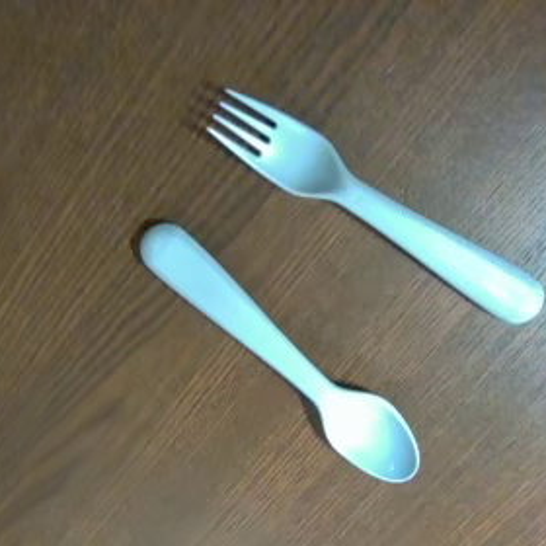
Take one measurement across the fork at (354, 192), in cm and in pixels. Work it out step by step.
Physical span ≈ 15.9 cm
Edges: (216, 109), (540, 304)
Apparent span = √((540 − 216)² + (304 − 109)²) = 378 px
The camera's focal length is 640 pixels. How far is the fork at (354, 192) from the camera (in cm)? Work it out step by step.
Distance from the camera = focal length × physical span / apparent span = 640 × 15.9 / 378 = 26.9 cm
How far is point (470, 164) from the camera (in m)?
0.260
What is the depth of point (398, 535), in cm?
32.0
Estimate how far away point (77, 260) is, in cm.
27.0
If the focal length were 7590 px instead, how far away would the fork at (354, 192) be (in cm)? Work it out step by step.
Distance from the camera = focal length × physical span / apparent span = 7590 × 15.9 / 378 = 319.3 cm
